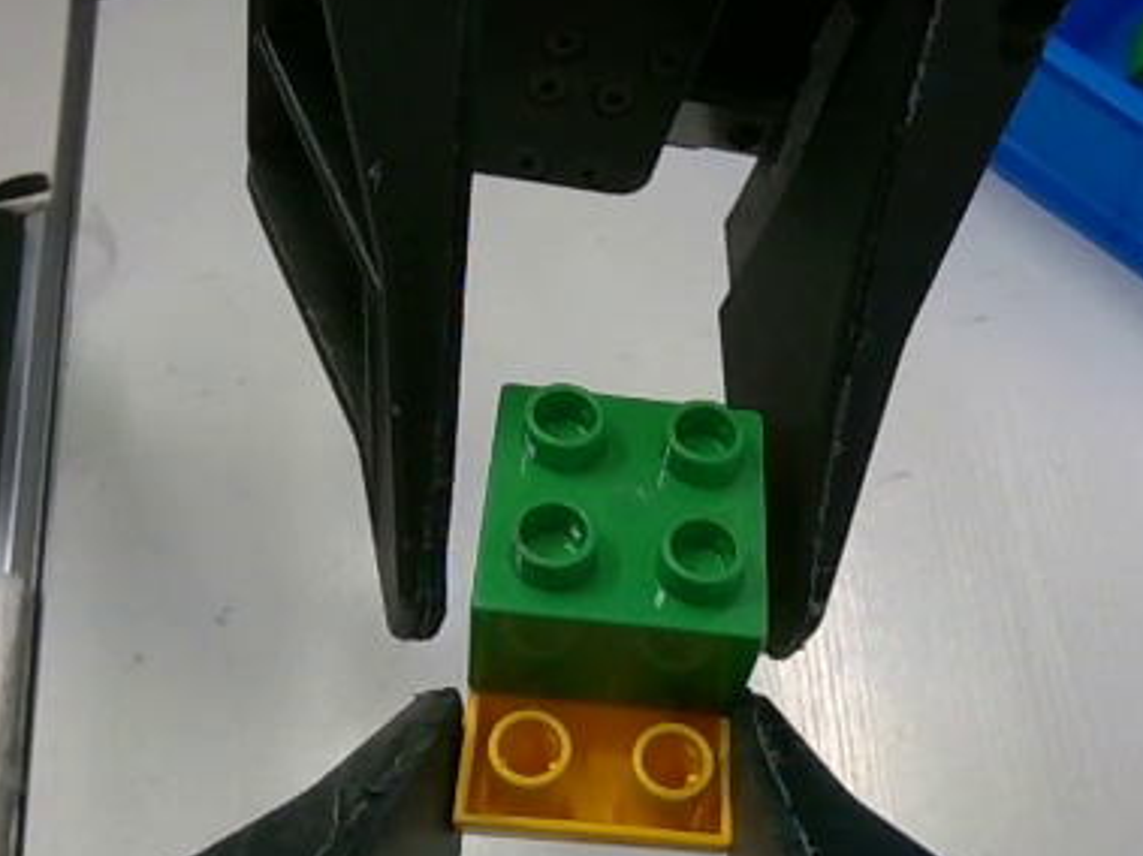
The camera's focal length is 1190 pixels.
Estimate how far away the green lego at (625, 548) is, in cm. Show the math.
True span ≈ 3.5 cm
Edges: (612, 700), (638, 400)
Apparent span = √((638 − 612)² + (700 − 400)²) = 301 px
Distance = focal length × true span / apparent span = 1190 × 3.5 / 301 = 13.8 cm
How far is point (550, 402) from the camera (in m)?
0.14
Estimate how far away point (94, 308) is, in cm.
58.4
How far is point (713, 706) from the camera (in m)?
0.14
